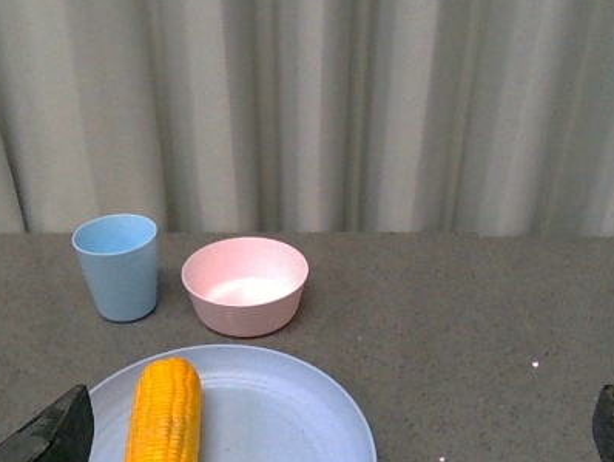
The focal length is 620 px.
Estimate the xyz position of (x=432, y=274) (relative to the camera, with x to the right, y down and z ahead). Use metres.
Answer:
(0.135, 0.047, 0.670)

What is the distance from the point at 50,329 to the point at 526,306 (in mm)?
465

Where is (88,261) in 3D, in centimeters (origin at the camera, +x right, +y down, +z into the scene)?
(-19.5, 2.8, 53.8)

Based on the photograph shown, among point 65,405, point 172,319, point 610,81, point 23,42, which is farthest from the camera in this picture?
point 610,81

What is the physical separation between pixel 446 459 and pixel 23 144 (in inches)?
22.73

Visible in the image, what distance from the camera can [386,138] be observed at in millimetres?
709

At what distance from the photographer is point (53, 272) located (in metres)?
0.666

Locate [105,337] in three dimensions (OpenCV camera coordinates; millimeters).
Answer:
(-188, 99, 561)

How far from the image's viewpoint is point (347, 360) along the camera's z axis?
0.533 metres

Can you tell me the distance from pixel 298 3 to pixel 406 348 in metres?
0.365

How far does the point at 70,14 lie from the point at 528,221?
562mm

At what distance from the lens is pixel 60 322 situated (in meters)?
0.583

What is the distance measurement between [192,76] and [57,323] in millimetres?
296

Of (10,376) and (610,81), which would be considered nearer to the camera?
(10,376)

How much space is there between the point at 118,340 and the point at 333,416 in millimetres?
227

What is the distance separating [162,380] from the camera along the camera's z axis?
432 mm

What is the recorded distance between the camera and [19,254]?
70.1cm

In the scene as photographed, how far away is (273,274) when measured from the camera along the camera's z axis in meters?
0.636

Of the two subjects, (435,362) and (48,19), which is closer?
(435,362)

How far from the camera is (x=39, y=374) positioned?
0.514 m

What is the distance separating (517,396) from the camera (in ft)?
1.627

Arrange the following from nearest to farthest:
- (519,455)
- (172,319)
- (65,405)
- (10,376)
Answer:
(65,405) < (519,455) < (10,376) < (172,319)
